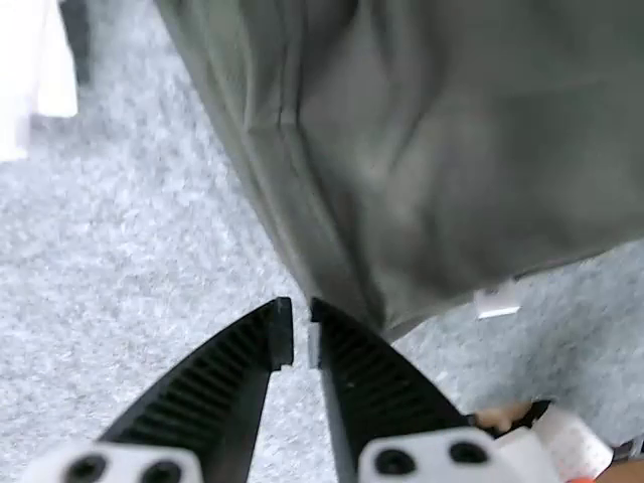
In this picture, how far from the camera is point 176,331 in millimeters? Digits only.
201
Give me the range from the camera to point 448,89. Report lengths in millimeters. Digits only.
153
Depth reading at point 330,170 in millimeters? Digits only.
164
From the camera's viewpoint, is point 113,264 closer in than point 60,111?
no
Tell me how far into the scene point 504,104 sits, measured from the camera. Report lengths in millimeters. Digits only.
159
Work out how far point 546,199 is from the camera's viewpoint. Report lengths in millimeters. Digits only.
179
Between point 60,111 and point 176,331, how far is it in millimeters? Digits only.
102
